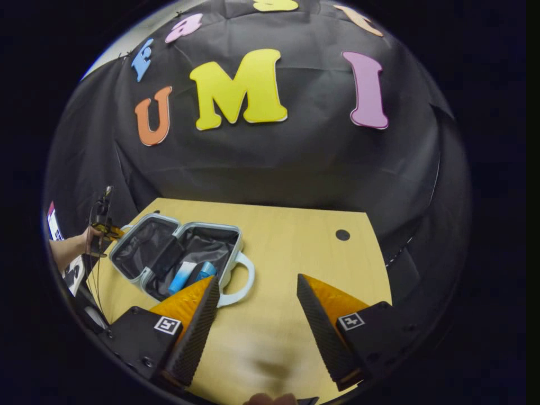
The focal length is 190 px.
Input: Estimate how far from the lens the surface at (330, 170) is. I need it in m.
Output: 0.680 metres from the camera.
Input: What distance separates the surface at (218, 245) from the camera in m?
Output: The camera is 0.525 metres from the surface at (218, 245).
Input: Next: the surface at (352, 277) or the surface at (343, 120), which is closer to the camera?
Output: The nearer one is the surface at (352, 277).
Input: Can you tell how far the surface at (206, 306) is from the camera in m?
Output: That's 0.097 metres.
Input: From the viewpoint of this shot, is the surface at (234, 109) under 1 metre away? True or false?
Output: true
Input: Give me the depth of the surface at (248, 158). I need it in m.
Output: 0.708 metres or so.
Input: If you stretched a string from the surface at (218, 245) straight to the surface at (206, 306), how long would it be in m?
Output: Just about 0.448 metres.
